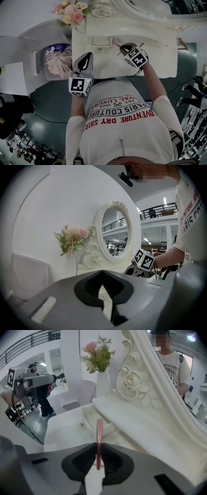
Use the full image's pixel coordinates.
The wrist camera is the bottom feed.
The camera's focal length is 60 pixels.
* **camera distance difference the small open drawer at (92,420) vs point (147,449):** 17 centimeters
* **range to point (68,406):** 82 centimeters
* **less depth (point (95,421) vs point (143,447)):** point (143,447)
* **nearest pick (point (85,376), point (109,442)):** point (109,442)
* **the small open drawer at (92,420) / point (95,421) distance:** 2 centimeters
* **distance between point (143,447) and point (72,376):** 99 centimeters
